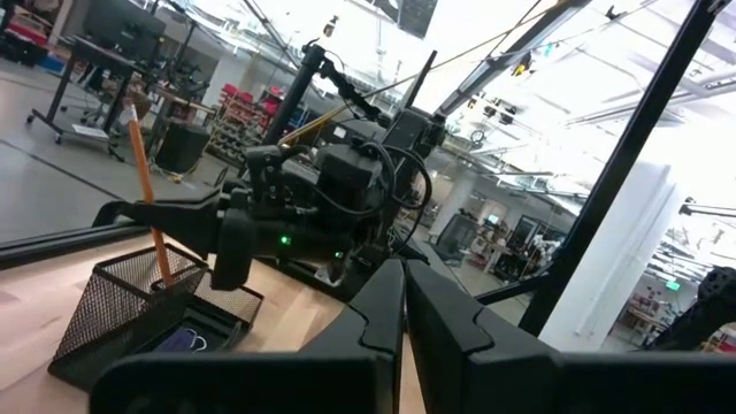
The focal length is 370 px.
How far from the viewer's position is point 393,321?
6.8 cm

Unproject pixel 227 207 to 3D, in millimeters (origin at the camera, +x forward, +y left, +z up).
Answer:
(313, 122, 2)

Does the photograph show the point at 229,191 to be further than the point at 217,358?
Yes

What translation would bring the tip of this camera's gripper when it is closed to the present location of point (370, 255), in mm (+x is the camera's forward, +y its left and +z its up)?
(606, 11, -69)

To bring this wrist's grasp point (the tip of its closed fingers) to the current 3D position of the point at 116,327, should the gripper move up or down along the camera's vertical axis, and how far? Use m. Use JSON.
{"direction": "down", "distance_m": 0.086}

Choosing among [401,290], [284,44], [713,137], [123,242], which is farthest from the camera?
[284,44]

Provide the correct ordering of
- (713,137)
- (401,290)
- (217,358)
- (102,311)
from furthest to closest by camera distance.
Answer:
1. (713,137)
2. (102,311)
3. (401,290)
4. (217,358)

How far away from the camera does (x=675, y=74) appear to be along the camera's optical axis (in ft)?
2.08

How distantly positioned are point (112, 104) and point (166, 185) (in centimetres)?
105.2

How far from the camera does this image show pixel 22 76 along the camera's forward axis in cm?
363.3

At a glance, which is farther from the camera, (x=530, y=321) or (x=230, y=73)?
(x=230, y=73)

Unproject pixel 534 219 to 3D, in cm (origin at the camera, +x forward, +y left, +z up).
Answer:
(473.2, -207.3, -11.4)

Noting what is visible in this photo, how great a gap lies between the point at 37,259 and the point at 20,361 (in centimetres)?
16.7

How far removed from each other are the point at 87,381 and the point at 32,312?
10.6cm

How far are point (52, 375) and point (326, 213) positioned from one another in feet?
0.83

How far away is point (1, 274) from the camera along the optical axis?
37.0 cm

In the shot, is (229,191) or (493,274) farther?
(493,274)

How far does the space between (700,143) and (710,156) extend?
6.03 inches

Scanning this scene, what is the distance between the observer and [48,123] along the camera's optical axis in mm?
3010

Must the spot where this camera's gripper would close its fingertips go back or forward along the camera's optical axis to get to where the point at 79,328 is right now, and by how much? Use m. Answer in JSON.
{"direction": "forward", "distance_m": 0.196}

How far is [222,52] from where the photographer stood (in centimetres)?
423.8

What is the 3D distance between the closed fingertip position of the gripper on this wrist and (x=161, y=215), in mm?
268

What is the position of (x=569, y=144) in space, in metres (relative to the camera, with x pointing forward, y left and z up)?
(4.166, -2.232, 0.741)

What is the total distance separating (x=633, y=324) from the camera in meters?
4.41

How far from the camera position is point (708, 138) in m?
3.20

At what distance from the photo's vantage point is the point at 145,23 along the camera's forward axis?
3304 mm

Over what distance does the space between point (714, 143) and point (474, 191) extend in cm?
239.9
